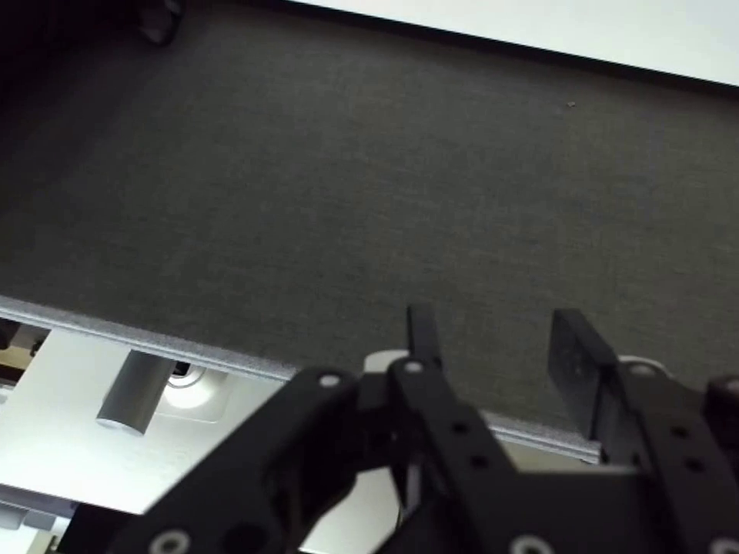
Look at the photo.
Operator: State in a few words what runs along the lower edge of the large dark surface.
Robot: A light grey strip
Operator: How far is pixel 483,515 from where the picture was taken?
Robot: roughly 7.4 centimeters
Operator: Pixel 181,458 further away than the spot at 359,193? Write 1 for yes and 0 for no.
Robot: 1
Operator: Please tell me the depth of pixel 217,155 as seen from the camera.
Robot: roughly 55.8 centimeters
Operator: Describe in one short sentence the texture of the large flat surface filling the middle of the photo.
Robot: It has a fine, fabric-like texture with faint streaks.
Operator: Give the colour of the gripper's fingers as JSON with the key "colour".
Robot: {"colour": "black"}
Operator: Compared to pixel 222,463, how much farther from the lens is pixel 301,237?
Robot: roughly 41.6 centimeters
